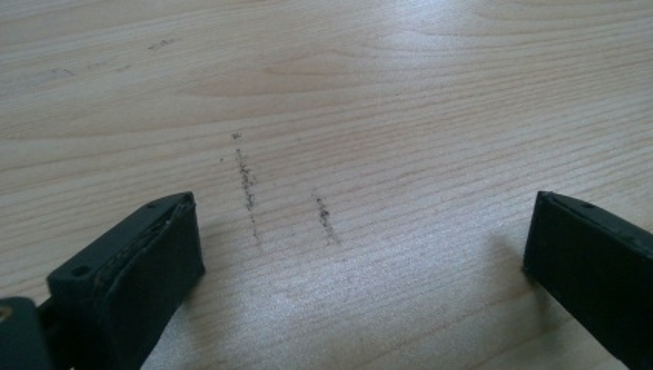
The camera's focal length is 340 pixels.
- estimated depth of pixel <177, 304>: 8 cm.
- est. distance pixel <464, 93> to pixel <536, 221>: 6 cm.
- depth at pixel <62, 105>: 12 cm.
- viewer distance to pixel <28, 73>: 13 cm.
